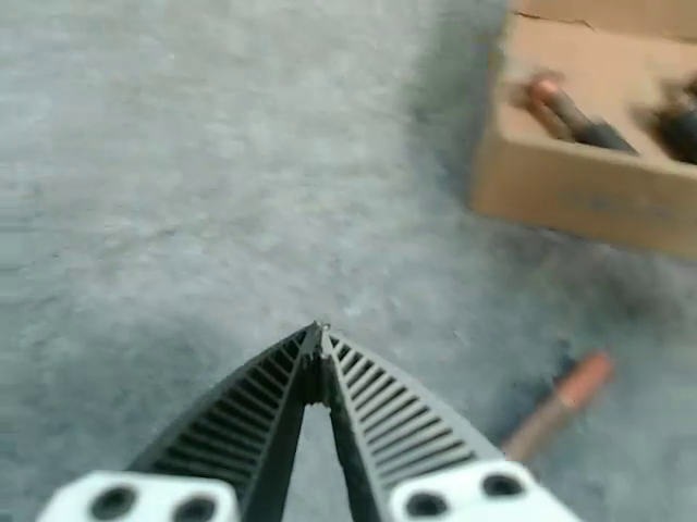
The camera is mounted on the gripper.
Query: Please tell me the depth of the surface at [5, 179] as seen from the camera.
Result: About 23.4 centimetres.
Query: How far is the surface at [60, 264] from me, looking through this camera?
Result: The camera is 21.2 centimetres from the surface at [60, 264].
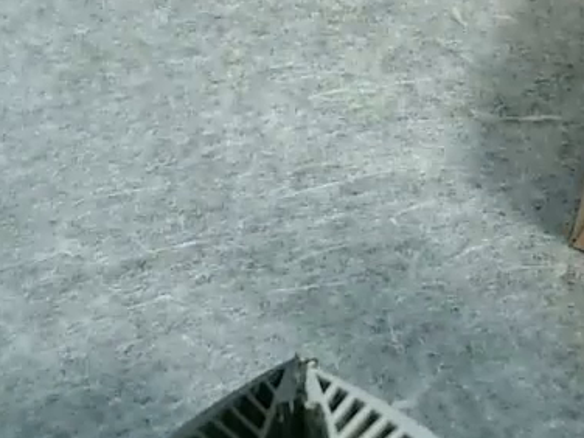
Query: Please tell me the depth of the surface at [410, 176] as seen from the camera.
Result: About 22.9 centimetres.
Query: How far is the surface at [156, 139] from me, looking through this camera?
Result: The camera is 24.5 centimetres from the surface at [156, 139].
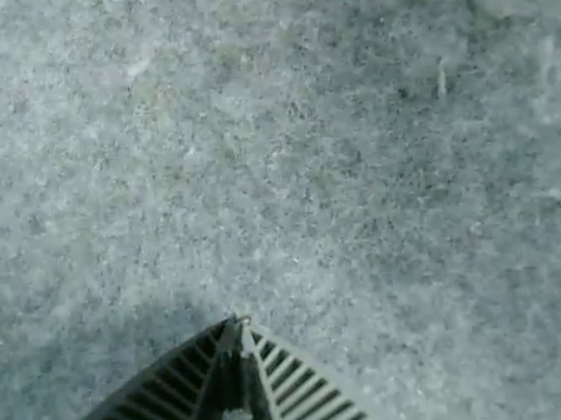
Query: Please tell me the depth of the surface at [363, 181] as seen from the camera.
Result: About 14.0 centimetres.
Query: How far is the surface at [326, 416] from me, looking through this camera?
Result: The camera is 9.2 centimetres from the surface at [326, 416].
